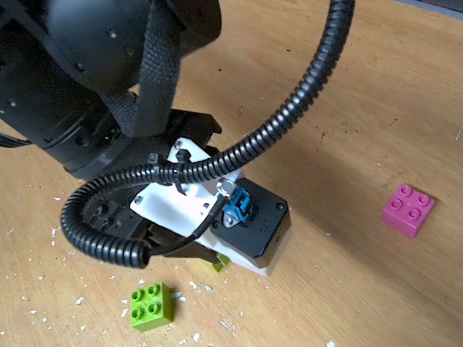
line length the lime green lego brick at (x=153, y=309) to the pink studded plastic brick at (x=407, y=209):
24.0 centimeters
grip width for the lime green lego brick at (x=153, y=309):
3.8 centimeters
